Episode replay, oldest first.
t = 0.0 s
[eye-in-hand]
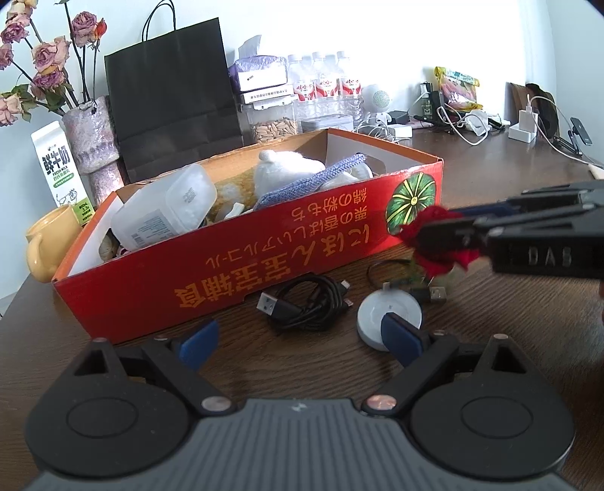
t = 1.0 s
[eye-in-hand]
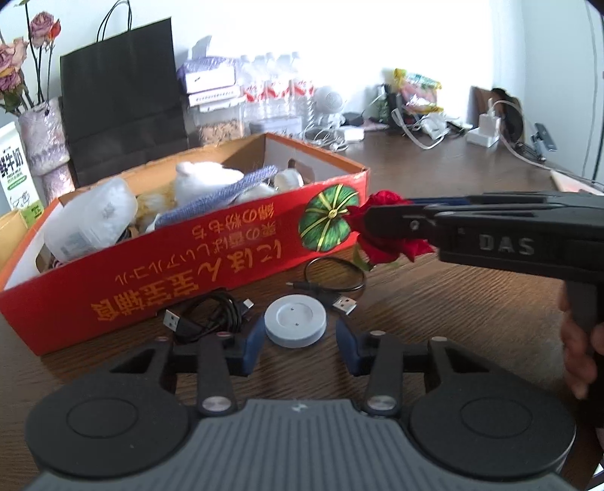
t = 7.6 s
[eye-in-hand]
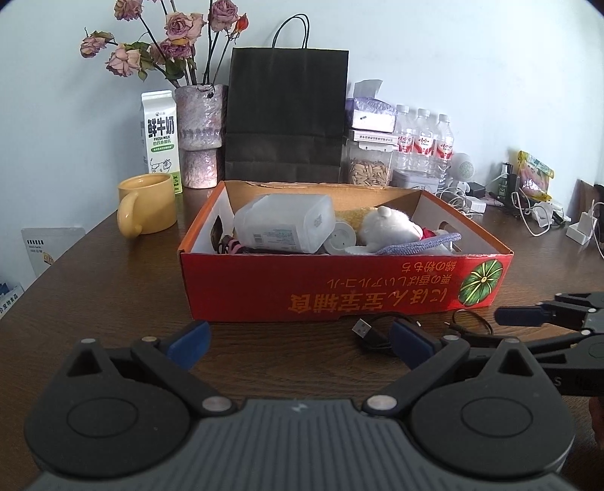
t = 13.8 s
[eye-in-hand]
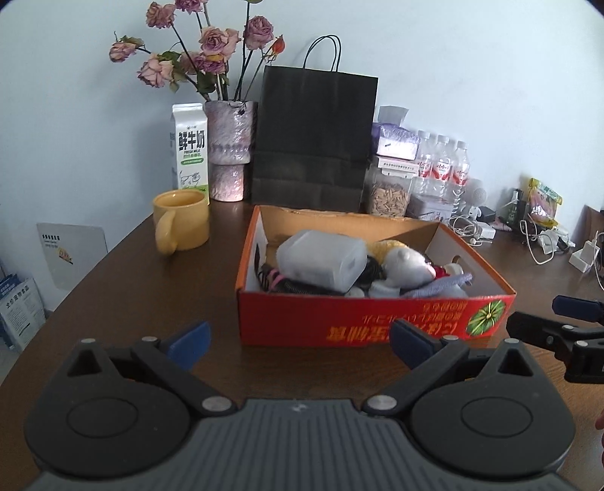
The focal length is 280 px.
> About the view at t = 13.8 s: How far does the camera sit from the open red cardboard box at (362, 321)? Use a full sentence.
The open red cardboard box at (362, 321) appears at a camera distance of 0.262 m.
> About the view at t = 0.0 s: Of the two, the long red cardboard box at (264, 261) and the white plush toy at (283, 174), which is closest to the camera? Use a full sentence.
Out of the long red cardboard box at (264, 261) and the white plush toy at (283, 174), closest to the camera is the long red cardboard box.
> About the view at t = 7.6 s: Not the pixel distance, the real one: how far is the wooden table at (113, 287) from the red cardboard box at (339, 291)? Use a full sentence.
The distance from the wooden table at (113, 287) to the red cardboard box at (339, 291) is 0.251 m.
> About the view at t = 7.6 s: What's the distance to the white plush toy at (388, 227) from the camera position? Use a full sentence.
The z-distance from the camera to the white plush toy at (388, 227) is 0.273 m.
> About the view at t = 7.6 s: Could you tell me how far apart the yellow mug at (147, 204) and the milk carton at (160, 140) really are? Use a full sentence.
The vector from the yellow mug at (147, 204) to the milk carton at (160, 140) has a length of 0.218 m.
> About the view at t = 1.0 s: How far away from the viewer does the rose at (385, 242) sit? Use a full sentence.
The z-distance from the camera to the rose at (385, 242) is 0.164 m.
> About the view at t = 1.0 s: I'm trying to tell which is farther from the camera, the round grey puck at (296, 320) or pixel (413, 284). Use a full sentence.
Between the round grey puck at (296, 320) and pixel (413, 284), the greater distance from the camera belongs to pixel (413, 284).
